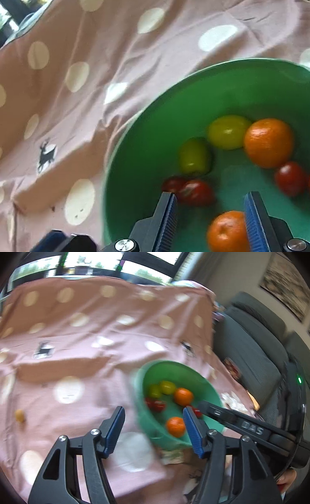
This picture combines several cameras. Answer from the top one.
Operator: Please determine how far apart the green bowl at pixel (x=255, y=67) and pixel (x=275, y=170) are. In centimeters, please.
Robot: 9.6 centimeters
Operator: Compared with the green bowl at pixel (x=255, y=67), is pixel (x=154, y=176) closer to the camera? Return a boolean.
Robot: false
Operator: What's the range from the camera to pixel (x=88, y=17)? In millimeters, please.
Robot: 538 millimeters
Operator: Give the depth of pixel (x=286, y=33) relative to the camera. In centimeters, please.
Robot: 29.6 centimeters
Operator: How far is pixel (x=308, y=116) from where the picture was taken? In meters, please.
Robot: 0.184 meters
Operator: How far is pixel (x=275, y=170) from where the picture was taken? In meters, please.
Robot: 0.204 meters
